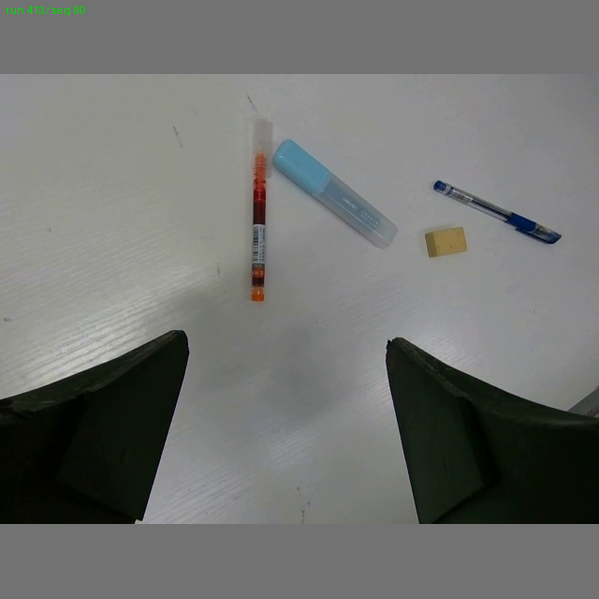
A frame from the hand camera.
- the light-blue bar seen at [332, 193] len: 0.12 metres.
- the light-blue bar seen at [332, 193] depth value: 0.29 metres.
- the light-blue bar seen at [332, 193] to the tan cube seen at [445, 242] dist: 0.11 metres.
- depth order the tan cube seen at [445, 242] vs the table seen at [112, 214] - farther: The tan cube.
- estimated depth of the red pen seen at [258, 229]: 0.28 metres.
